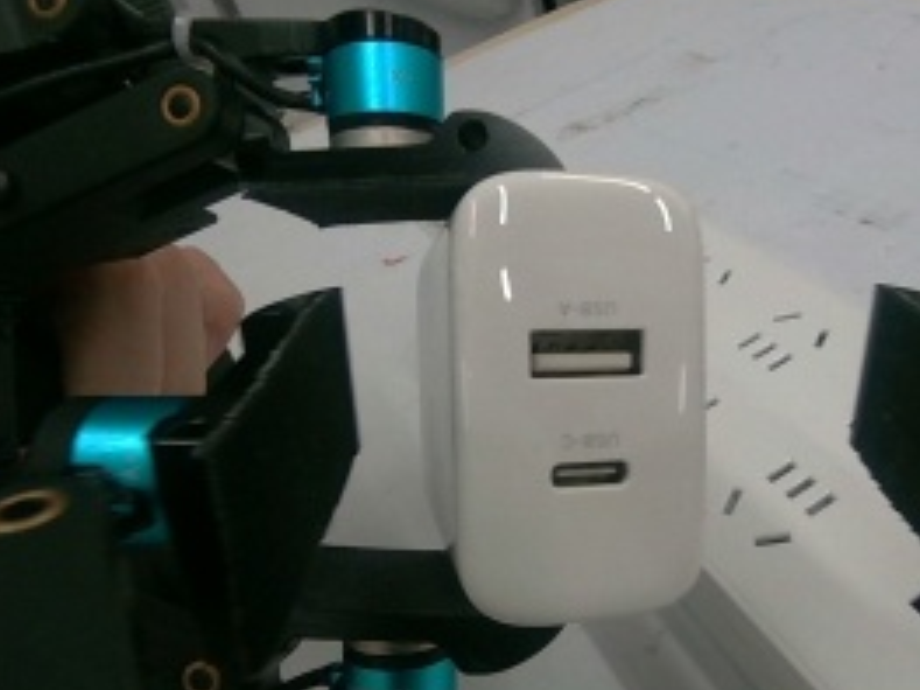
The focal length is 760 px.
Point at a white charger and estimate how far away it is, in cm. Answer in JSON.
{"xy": [557, 288], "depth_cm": 6.8}
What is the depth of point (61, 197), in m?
0.084
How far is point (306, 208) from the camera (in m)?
0.096
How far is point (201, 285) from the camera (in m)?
0.166
